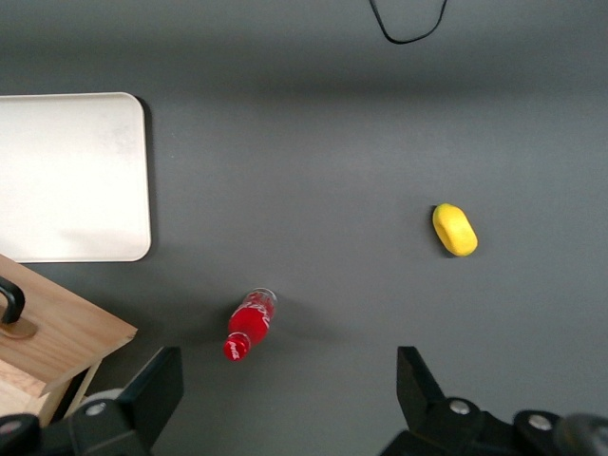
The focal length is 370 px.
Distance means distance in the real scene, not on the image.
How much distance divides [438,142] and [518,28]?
210 mm

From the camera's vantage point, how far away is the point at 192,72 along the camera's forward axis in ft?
1.89

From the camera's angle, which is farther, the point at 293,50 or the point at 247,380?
the point at 247,380

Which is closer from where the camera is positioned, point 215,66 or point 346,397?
point 215,66

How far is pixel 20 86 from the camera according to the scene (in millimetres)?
583

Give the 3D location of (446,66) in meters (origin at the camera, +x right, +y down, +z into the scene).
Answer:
(0.215, -0.253, 0.568)

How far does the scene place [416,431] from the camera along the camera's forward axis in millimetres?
91

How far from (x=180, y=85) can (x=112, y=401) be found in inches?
22.28

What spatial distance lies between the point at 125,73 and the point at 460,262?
0.62m

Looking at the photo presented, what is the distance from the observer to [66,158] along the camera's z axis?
593 mm

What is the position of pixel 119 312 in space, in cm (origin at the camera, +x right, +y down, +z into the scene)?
(-32.0, 14.2, 61.5)

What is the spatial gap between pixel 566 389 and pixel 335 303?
1.366 feet

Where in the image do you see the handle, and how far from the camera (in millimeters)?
(12, 302), 331 millimeters

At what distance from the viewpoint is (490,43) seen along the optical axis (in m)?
0.56

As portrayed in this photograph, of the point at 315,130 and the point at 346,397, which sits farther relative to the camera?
the point at 346,397

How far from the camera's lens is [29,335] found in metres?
0.34

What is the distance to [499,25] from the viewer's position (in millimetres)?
561

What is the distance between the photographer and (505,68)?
0.57 m
